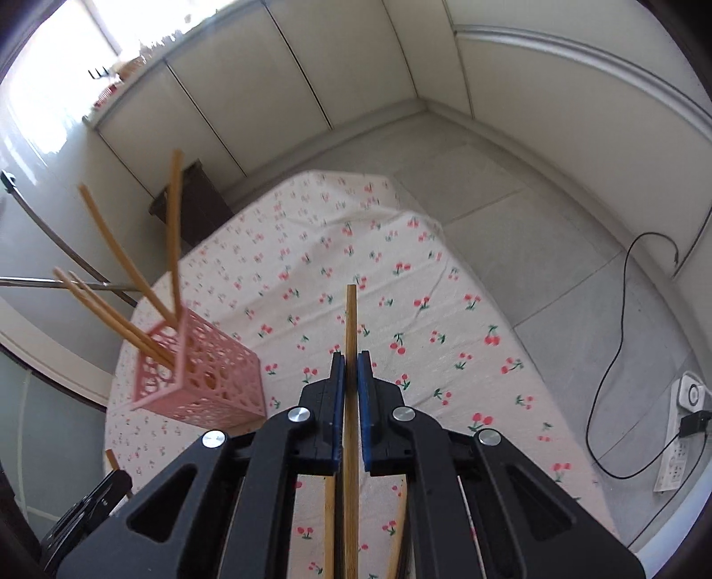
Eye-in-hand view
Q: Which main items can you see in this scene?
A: Wooden sticks, pink basket, patterned cloth, power strip, black cable, gripper
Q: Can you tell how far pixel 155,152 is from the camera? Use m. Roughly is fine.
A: 0.78
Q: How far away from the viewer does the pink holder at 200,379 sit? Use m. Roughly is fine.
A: 0.17
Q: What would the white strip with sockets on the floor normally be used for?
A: Powering electrical devices
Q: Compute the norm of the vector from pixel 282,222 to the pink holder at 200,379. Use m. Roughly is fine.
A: 0.26
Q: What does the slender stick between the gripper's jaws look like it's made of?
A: Wood or bamboo
